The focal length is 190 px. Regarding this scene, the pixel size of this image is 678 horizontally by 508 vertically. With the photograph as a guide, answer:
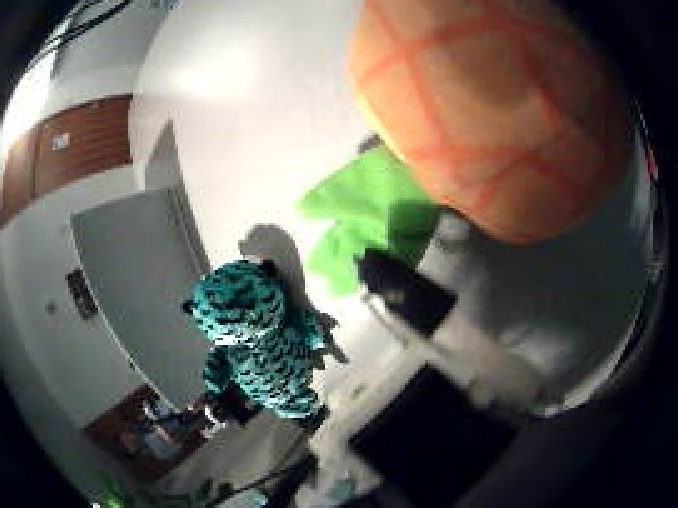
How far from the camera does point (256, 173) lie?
128mm

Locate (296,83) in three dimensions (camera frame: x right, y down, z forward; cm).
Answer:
(-2.4, -10.5, 8.7)

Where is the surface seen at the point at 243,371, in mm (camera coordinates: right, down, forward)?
(-71, 92, 120)

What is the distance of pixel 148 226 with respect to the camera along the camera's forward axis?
0.170 meters

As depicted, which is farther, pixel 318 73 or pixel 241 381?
pixel 241 381

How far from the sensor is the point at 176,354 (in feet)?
0.628

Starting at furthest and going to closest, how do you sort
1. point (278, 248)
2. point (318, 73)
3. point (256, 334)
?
point (278, 248) → point (256, 334) → point (318, 73)

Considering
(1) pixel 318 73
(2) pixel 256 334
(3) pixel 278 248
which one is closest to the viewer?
(1) pixel 318 73

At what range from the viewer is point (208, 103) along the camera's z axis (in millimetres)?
119

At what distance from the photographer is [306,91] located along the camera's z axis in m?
0.087

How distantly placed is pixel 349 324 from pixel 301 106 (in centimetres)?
15.9

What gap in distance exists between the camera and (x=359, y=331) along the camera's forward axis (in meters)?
0.146

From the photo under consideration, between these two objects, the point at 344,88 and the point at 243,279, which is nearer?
the point at 344,88

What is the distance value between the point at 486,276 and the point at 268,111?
170 mm

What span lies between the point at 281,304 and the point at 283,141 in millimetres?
118

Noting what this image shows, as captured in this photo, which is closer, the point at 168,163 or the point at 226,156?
the point at 226,156

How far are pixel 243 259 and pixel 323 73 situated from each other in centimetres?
16.8

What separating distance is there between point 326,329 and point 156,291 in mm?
229

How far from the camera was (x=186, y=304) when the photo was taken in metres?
0.121

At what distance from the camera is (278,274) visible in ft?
0.529

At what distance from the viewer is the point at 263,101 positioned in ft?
0.328

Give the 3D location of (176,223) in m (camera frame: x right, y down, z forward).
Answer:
(-0.229, -0.041, 0.206)

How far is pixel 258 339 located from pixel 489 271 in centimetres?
15.6
